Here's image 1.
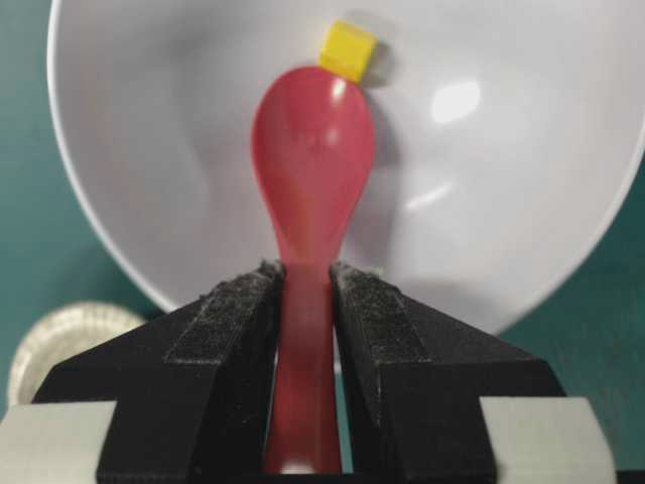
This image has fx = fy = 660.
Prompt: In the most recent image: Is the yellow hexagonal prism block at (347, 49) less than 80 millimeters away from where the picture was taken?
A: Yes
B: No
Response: B

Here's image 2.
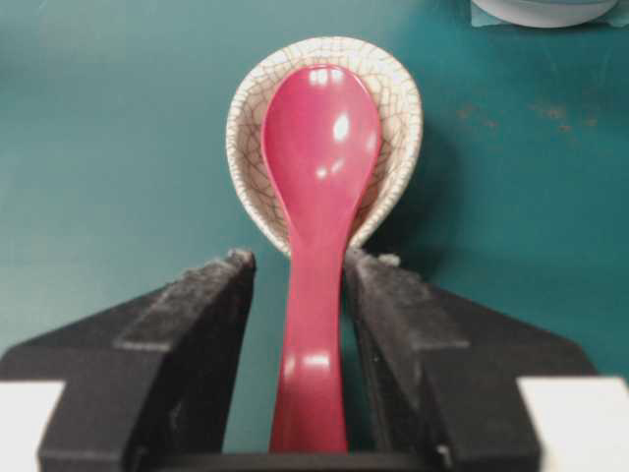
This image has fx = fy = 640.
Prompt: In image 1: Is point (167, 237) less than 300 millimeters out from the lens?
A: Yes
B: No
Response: A

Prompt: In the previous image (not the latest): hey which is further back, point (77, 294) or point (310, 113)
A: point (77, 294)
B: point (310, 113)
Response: A

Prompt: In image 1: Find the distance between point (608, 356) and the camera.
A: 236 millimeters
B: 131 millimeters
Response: A

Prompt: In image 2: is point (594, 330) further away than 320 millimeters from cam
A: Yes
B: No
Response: B

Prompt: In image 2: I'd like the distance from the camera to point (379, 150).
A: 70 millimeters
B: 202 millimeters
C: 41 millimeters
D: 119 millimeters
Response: B

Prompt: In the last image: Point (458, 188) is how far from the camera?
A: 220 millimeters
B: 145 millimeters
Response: A

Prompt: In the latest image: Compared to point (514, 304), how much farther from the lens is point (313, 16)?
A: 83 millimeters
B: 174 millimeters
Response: A

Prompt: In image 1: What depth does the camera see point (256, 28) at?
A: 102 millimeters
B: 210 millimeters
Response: B

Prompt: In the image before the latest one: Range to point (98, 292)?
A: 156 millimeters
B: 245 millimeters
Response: B

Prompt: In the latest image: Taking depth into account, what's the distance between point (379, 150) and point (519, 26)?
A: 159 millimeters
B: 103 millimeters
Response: B

